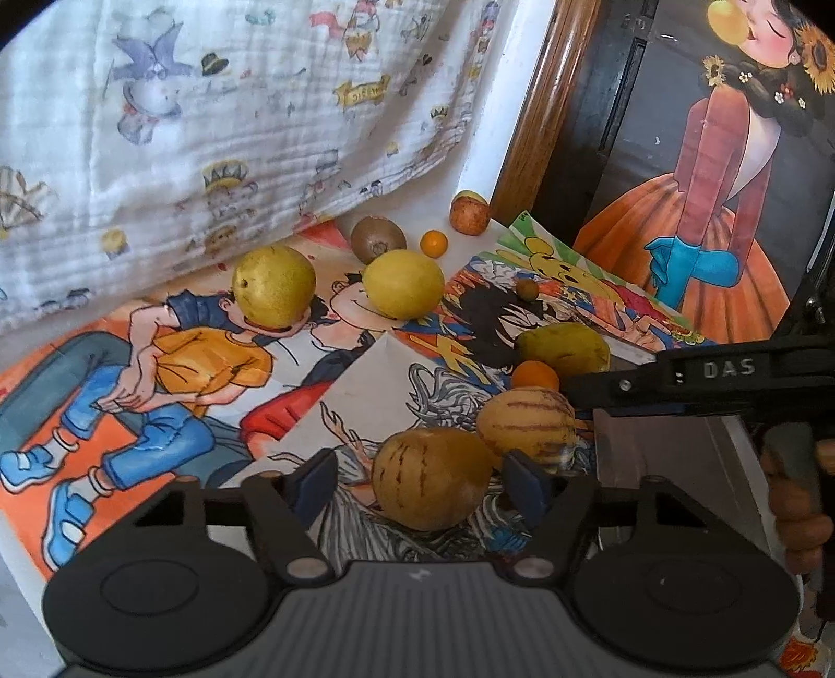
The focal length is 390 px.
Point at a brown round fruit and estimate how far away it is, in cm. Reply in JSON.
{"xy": [375, 236], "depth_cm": 34.4}
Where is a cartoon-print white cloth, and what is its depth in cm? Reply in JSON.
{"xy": [172, 140], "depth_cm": 14.6}
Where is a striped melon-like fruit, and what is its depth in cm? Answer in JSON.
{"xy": [532, 420], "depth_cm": 17.5}
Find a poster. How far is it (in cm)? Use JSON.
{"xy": [711, 203], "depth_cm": 63.5}
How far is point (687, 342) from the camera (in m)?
0.396
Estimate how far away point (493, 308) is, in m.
0.361
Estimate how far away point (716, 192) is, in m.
0.616
